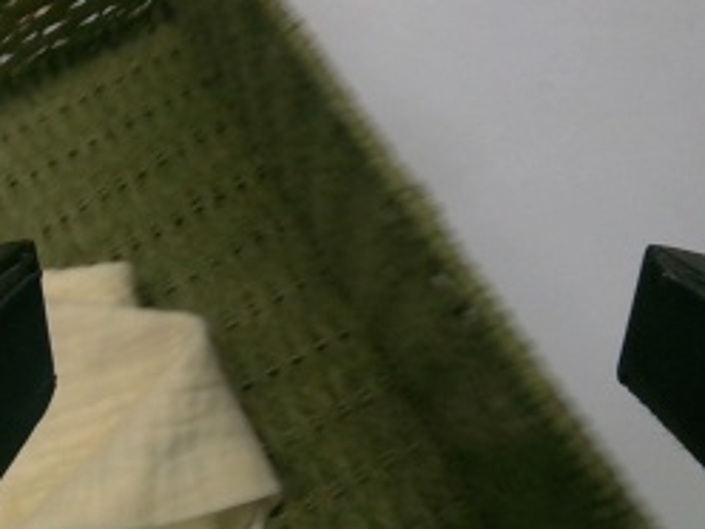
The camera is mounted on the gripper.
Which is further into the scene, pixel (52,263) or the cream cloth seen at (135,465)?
pixel (52,263)
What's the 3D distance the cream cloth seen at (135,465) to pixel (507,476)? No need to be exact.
11 centimeters
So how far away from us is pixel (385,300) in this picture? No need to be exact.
19 centimeters
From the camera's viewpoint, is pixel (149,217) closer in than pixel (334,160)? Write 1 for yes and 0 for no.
0
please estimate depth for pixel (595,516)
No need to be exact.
12 centimeters
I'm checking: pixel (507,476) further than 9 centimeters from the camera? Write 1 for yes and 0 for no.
1
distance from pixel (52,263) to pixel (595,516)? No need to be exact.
22 centimeters
